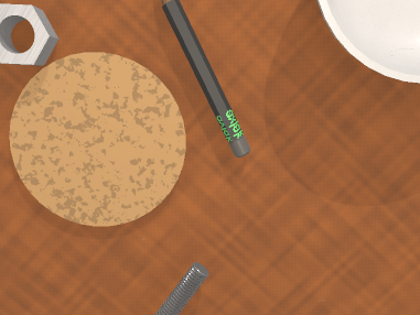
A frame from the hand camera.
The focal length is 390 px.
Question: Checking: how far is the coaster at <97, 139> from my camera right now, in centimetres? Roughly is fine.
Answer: approximately 19 cm

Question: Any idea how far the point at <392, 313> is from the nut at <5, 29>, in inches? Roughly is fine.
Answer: approximately 10 in

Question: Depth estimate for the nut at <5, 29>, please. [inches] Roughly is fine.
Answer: approximately 7 in

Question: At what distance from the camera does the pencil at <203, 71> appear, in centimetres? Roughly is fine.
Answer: approximately 18 cm

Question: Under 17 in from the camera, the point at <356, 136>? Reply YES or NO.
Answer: YES

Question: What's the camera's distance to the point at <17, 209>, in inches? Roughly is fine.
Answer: approximately 8 in

